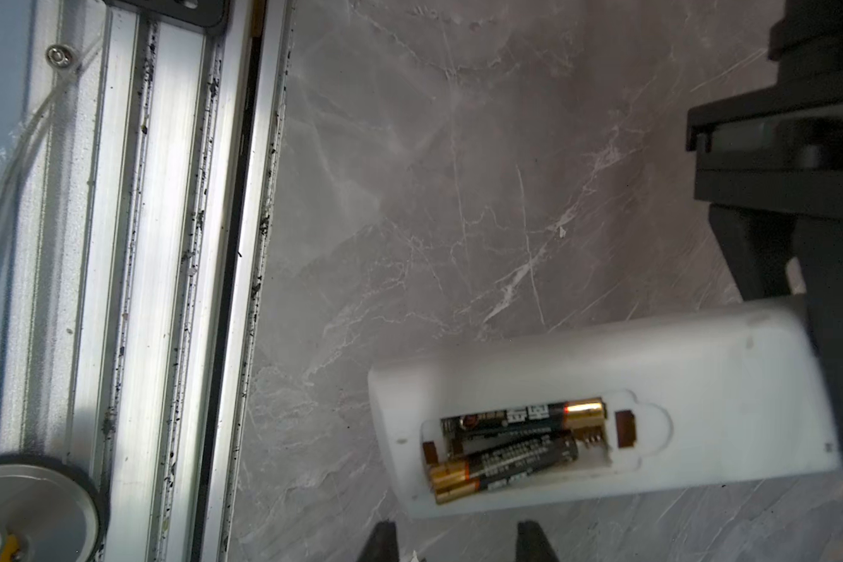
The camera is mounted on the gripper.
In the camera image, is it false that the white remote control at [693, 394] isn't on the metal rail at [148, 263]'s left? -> No.
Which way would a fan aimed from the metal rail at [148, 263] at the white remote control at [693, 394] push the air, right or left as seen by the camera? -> Right.
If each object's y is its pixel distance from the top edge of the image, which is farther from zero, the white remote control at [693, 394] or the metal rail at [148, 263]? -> The white remote control.
